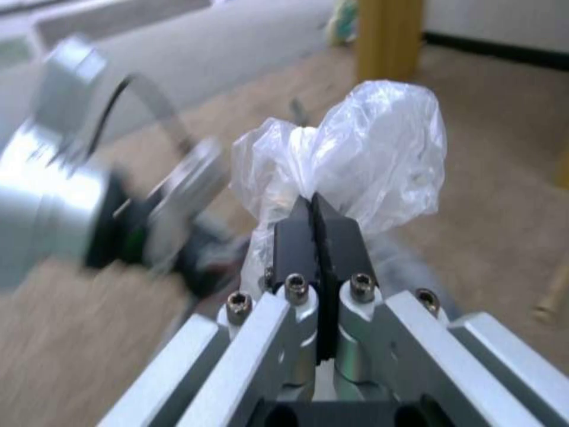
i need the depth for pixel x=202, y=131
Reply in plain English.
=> Looking through the camera, pixel x=202, y=131 is about 123.6 cm away.
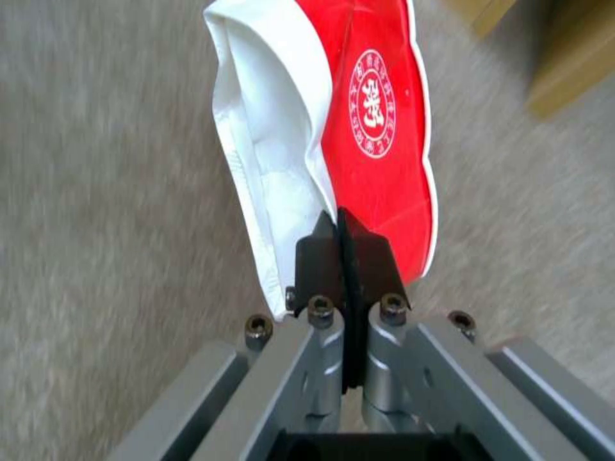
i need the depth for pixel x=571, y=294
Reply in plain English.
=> Looking through the camera, pixel x=571, y=294 is about 28.8 cm away.
